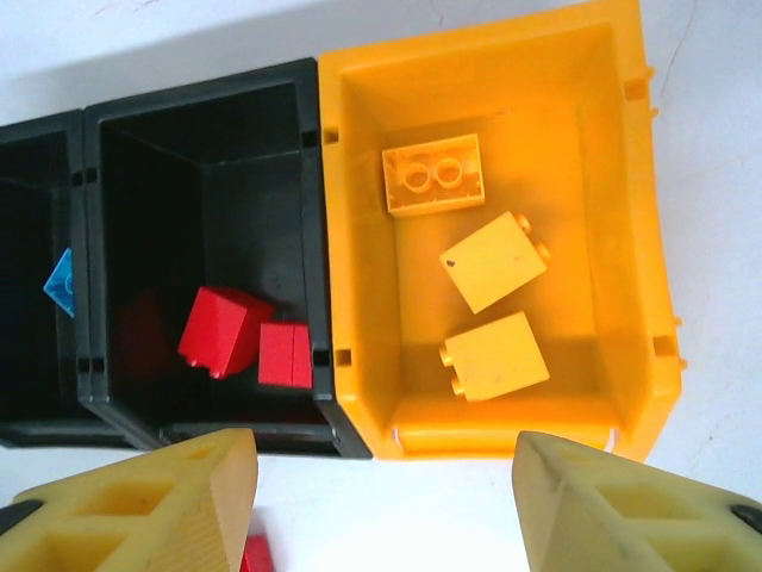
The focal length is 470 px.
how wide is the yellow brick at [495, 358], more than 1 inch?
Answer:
yep
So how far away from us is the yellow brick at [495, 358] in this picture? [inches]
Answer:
approximately 8.4 inches
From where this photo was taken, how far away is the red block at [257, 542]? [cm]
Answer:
approximately 27.1 centimeters
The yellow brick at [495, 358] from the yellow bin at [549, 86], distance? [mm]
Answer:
approximately 124 millimeters
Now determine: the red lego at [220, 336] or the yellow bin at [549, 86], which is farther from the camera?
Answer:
the red lego
